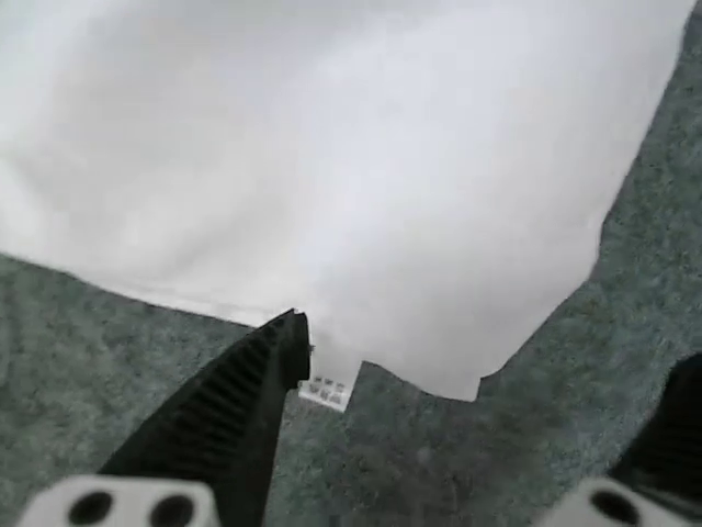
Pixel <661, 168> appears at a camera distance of 0.195 m.
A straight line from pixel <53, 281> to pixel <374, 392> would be 0.125 m long.
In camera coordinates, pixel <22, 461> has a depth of 0.186 m.
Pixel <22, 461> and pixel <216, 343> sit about 0.086 m from each other.
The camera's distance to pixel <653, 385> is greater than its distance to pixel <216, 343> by 0.038 m.
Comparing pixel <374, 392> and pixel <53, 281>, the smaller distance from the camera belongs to pixel <53, 281>.
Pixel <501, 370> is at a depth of 0.210 m.
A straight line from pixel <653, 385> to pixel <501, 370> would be 0.074 m long.
